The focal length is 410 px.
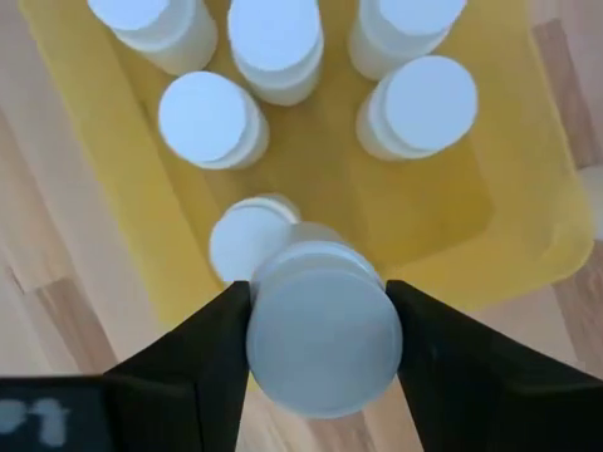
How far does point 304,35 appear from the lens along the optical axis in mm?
155

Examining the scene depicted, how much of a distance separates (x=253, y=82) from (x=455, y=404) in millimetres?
152

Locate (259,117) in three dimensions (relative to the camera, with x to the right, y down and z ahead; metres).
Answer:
(-0.020, -0.050, 0.188)

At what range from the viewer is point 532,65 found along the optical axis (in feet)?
0.53

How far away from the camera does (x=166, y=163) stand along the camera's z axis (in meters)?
0.23

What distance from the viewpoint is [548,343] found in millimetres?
244

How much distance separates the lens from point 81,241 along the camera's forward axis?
24.1 centimetres

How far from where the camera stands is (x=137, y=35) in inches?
6.39

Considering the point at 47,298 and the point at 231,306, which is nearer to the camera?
the point at 231,306

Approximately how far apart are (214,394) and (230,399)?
0.040 feet

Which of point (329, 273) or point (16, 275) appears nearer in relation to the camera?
point (329, 273)

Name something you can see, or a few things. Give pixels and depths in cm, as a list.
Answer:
- pill bottle (322, 329): 9.0 cm

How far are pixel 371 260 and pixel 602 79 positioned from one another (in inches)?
6.20

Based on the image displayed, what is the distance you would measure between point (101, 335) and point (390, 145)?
206 mm

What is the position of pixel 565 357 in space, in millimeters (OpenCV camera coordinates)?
(157, 78, 245)

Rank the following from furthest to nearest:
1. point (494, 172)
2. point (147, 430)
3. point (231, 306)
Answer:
point (494, 172), point (231, 306), point (147, 430)

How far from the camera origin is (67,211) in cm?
23.8

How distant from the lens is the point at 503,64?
0.17 meters
